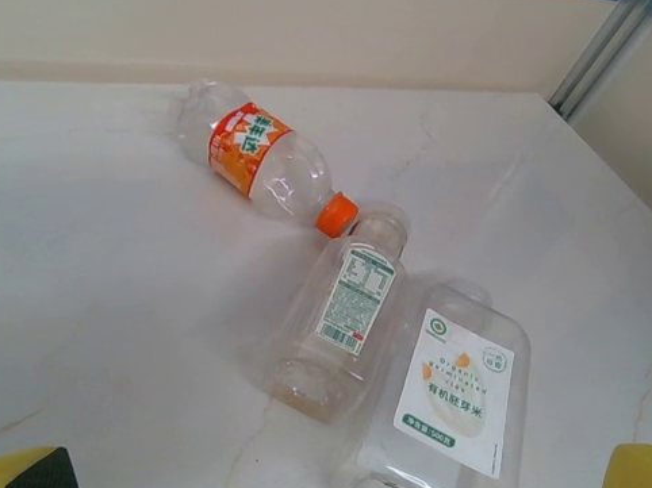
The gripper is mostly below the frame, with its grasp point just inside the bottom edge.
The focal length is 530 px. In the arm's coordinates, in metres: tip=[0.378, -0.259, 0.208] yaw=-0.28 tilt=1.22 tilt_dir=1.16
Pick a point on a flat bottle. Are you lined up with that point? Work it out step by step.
Flat bottle: at (444, 418)
Going straight down, the gripper lands: below the picture
Gap right in the picture: about 0.106 m
Gap up in the picture: about 0.096 m
Picture right, in the arm's axes = (cos(yaw), sin(yaw)) = (cos(-0.28), sin(-0.28)) = (0.961, -0.276)
Picture up, in the arm's axes = (-sin(yaw), cos(yaw)) = (0.276, 0.961)
Move = gap right * picture right + gap up * picture up = 0.106 * (0.961, -0.276) + 0.096 * (0.276, 0.961) = (0.128, 0.063) m
Goal = tip + move = (0.378, -0.259) + (0.128, 0.063) = (0.506, -0.196) m
Distance to move = sqrt(0.128^2 + 0.063^2) = 0.143 m
Lined up (within 0.02 m)? 0.143 >= 0.02, so no
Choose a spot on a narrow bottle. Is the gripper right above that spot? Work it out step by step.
Narrow bottle: at (342, 318)
Going straight down, the gripper lands: below the picture
Gap right in the picture: about 0.047 m
Gap up in the picture: about 0.143 m
Picture right, in the arm's axes = (cos(yaw), sin(yaw)) = (cos(-0.28), sin(-0.28)) = (0.961, -0.276)
Picture up, in the arm's axes = (-sin(yaw), cos(yaw)) = (0.276, 0.961)
Move = gap right * picture right + gap up * picture up = 0.047 * (0.961, -0.276) + 0.143 * (0.276, 0.961) = (0.085, 0.124) m
Goal = tip + move = (0.378, -0.259) + (0.085, 0.124) = (0.463, -0.135) m
Distance to move = sqrt(0.085^2 + 0.124^2) = 0.150 m
Lined up (within 0.02 m)? 0.150 >= 0.02, so no
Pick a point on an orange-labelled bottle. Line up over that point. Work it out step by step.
Orange-labelled bottle: at (250, 154)
Going straight down, the gripper lands: below the picture
Gap right in the picture: about -0.017 m
Gap up in the picture: about 0.271 m
Picture right, in the arm's axes = (cos(yaw), sin(yaw)) = (cos(-0.28), sin(-0.28)) = (0.961, -0.276)
Picture up, in the arm's axes = (-sin(yaw), cos(yaw)) = (0.276, 0.961)
Move = gap right * picture right + gap up * picture up = -0.017 * (0.961, -0.276) + 0.271 * (0.276, 0.961) = (0.058, 0.265) m
Goal = tip + move = (0.378, -0.259) + (0.058, 0.265) = (0.436, 0.006) m
Distance to move = sqrt(0.058^2 + 0.265^2) = 0.271 m
Already lined up (within 0.02 m)? 0.271 >= 0.02, so no
